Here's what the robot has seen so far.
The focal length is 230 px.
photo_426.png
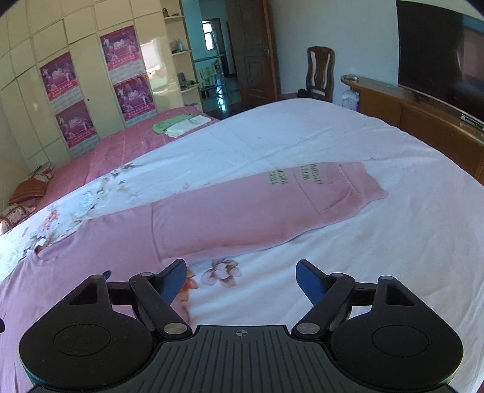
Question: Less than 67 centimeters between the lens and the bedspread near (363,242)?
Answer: yes

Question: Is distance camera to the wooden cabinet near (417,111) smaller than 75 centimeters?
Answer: no

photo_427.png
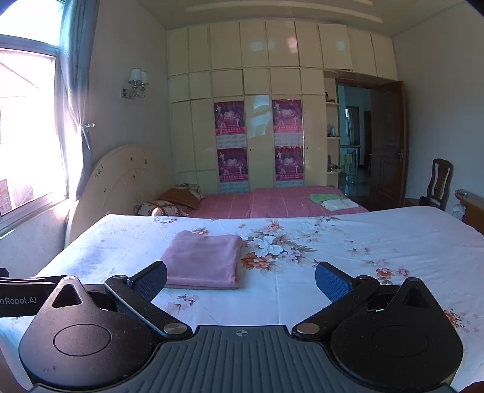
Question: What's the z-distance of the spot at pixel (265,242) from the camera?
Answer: about 81.1 centimeters

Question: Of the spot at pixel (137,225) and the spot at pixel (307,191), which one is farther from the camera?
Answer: the spot at pixel (307,191)

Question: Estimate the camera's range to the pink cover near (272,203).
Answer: about 204.8 centimeters

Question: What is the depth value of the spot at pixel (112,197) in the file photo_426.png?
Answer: about 48.2 centimeters

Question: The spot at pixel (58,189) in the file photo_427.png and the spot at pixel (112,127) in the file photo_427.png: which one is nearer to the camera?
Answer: the spot at pixel (58,189) in the file photo_427.png

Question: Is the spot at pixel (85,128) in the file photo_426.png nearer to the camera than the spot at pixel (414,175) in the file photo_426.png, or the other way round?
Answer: the spot at pixel (414,175) in the file photo_426.png

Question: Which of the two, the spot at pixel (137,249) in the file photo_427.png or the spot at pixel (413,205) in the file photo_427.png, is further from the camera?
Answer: the spot at pixel (413,205) in the file photo_427.png

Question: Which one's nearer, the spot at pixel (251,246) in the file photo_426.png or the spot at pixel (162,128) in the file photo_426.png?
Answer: the spot at pixel (251,246) in the file photo_426.png

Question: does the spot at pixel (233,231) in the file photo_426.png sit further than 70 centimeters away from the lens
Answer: no

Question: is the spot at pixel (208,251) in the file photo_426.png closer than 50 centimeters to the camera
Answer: yes

